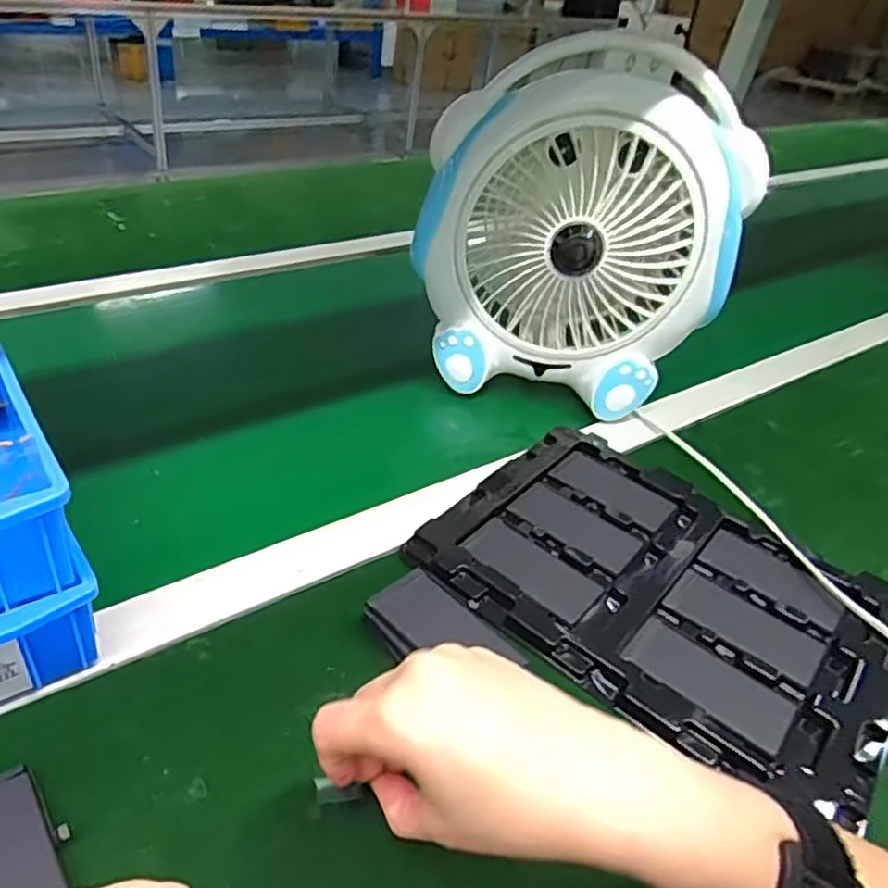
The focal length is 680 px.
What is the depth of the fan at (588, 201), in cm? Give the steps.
Edges: (598, 31), (600, 421)
Physical span ≈ 32.0 cm
Span in the image = √((600 - 598)² + (421 - 31)²) = 390 px
Depth = focal length × physical span / span in the image = 680 × 32.0 / 390 = 55.8 cm
